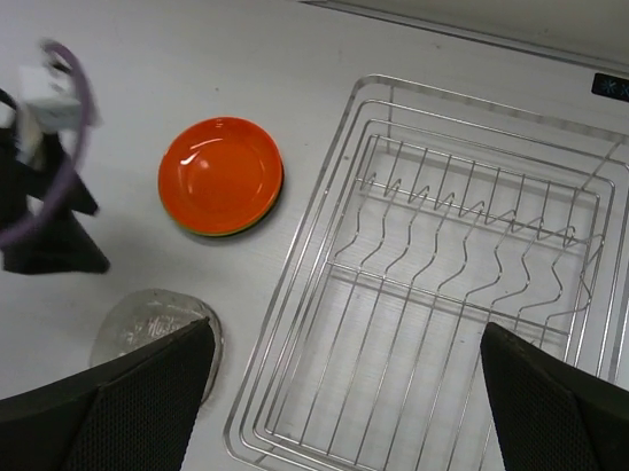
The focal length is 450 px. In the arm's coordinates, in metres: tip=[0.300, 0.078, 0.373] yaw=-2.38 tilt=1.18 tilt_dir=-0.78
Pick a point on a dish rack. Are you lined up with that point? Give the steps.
Dish rack: pixel (463, 212)
Where the gripper would land if it went straight down: (378, 391)
Error right in the image ≈ 0.103 m
Error up in the image ≈ 0.210 m
Image right, in the arm's axes = (cos(yaw), sin(yaw)) = (cos(-2.38), sin(-2.38)) = (-0.724, -0.690)
Image up, in the arm's axes = (-sin(yaw), cos(yaw)) = (0.690, -0.724)
Move = error right · image right + error up · image up = 0.103 · (-0.724, -0.690) + 0.210 · (0.690, -0.724) = (0.070, -0.223) m
New position = tip + move = (0.300, 0.078) + (0.070, -0.223) = (0.370, -0.145) m
Distance to move = √(0.070² + (-0.223)²) = 0.234 m
Lined up (within 0.02 m)? 0.234 ≥ 0.02, so no
